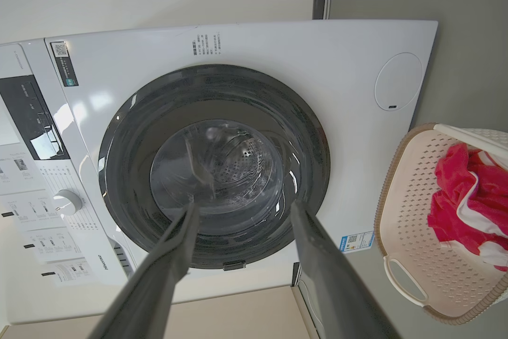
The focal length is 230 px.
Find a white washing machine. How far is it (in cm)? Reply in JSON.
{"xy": [241, 118], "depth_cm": 46.6}
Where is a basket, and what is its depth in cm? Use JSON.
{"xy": [461, 283], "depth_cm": 40.7}
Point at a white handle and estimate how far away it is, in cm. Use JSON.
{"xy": [421, 304], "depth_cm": 39.7}
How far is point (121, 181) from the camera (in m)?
0.49
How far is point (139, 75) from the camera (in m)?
0.41
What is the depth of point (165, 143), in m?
0.49
